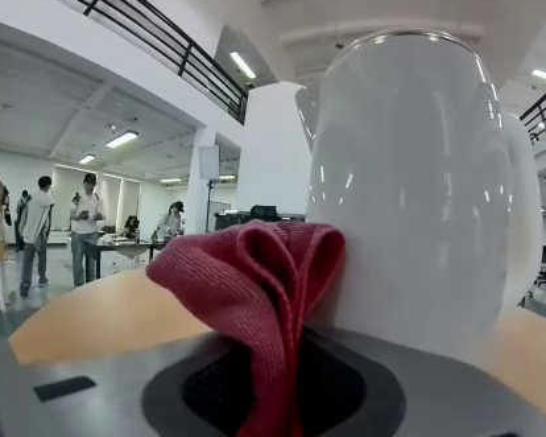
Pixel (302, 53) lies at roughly 515 cm from the camera.
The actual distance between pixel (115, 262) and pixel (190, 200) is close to 136 cm.
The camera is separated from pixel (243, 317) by 7 cm.
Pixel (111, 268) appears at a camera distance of 215 cm.
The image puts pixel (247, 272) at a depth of 8 cm.
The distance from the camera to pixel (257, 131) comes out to 361 cm.
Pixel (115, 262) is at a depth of 221 cm.
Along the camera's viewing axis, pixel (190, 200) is 290 cm out.
